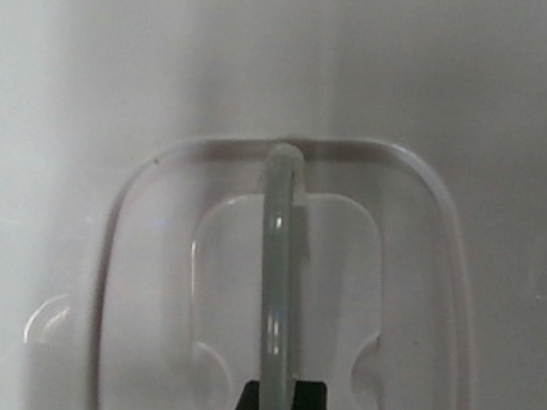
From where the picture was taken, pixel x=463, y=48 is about 0.233 metres away.
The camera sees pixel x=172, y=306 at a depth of 0.212 metres.
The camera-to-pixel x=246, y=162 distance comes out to 0.221 metres.
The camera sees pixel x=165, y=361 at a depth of 0.211 metres.
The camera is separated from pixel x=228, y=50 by 0.225 metres.
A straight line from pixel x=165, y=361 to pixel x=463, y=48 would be 0.148 metres long.
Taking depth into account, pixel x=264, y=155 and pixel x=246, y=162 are 0.007 metres apart.
